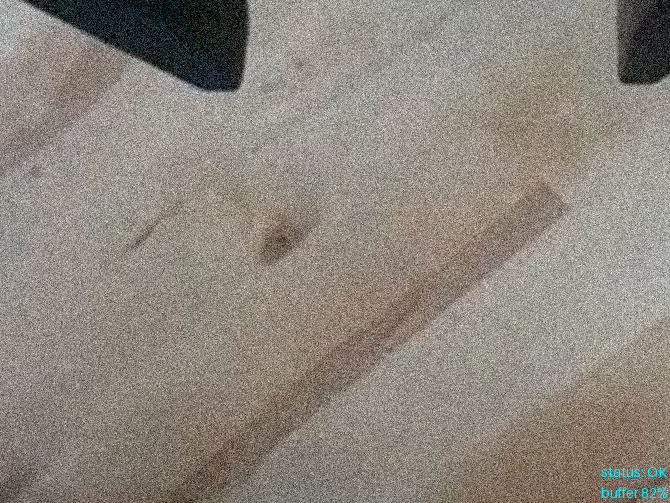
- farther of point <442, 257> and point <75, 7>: Point <442, 257>.
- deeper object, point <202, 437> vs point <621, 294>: Point <202, 437>.
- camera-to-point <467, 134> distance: 260 mm.
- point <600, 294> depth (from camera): 278 mm.
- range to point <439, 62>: 251 mm.
